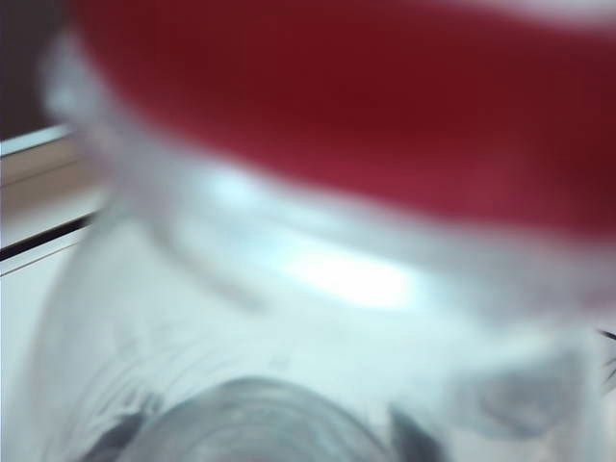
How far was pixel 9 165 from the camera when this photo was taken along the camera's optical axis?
413 mm

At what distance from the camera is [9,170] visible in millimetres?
408

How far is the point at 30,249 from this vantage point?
0.34 metres

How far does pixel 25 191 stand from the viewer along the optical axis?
1.277 ft

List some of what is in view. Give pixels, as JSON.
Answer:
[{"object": "bottle", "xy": [385, 107]}]

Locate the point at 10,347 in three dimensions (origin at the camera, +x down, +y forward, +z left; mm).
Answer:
(74, 280, 196)

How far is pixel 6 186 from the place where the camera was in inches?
15.43

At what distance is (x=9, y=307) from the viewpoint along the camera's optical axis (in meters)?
0.30

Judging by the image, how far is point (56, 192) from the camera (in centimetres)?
39.2

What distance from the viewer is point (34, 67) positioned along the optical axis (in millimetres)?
377

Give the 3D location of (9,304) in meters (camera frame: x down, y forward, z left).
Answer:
(0.050, 0.303, 0.212)
